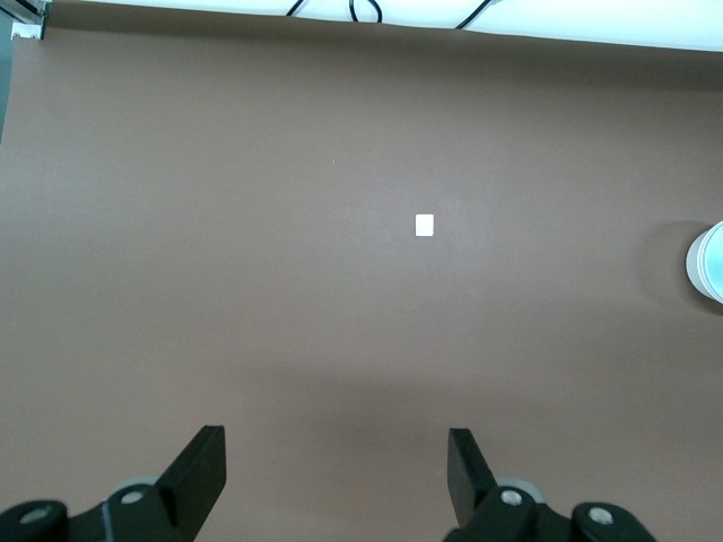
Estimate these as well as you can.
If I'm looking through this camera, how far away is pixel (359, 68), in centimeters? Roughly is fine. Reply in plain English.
The depth of pixel (359, 68) is 62 cm.
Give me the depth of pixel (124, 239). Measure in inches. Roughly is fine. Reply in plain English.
The camera is separated from pixel (124, 239) by 26 in.
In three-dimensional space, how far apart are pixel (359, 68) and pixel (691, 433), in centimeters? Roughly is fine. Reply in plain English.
The 3D distance between pixel (359, 68) and pixel (691, 433) comes to 67 cm.
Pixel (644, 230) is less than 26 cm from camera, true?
No
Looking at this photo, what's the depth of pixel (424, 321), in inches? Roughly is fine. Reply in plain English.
Seen from the camera, pixel (424, 321) lies at a depth of 24 in.
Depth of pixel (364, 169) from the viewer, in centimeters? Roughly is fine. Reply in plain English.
Pixel (364, 169) lies at roughly 62 cm from the camera.
